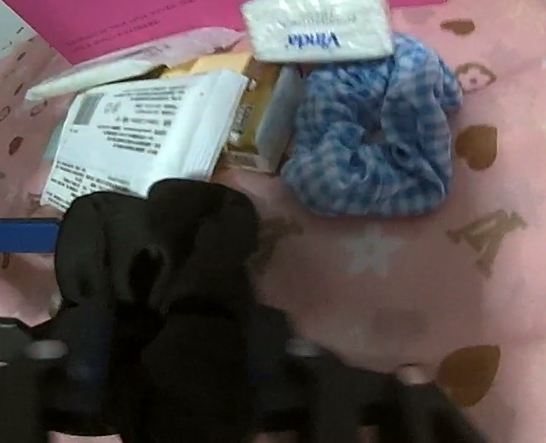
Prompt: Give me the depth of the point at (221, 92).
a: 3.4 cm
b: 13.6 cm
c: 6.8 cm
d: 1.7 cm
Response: b

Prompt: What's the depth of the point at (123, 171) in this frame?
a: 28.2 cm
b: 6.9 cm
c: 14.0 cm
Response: c

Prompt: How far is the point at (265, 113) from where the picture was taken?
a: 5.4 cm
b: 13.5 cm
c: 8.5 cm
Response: b

